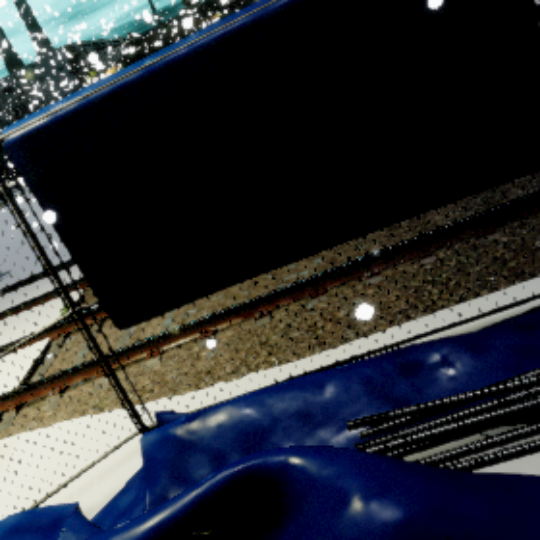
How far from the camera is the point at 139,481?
17.6ft

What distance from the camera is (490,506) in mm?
3414

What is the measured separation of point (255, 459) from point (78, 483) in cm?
259

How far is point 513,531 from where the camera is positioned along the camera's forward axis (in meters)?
3.29

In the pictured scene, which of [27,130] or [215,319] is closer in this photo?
[27,130]

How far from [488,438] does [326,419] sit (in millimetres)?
1215

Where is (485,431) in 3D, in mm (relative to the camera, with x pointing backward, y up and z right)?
(-4298, -1109, 1430)

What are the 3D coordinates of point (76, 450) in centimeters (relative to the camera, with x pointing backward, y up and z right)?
(-637, -196, -211)

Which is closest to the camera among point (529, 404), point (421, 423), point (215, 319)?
point (529, 404)

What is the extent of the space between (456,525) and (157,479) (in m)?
2.64

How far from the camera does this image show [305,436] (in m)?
4.81

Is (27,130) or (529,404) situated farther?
(27,130)

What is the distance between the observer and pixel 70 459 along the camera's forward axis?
245 inches

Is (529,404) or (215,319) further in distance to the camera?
(215,319)

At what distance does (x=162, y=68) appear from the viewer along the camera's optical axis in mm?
4654

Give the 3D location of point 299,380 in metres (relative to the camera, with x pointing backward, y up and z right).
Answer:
(-5.14, -0.94, 0.22)

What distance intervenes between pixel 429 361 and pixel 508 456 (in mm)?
1169

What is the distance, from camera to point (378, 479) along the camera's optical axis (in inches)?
140

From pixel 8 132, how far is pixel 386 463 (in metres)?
3.79

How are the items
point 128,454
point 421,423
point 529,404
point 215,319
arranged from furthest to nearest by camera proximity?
1. point 215,319
2. point 128,454
3. point 421,423
4. point 529,404

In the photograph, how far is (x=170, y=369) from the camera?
710 cm

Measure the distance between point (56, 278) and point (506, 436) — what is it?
12.3 feet

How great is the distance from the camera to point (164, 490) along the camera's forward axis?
4.93 meters
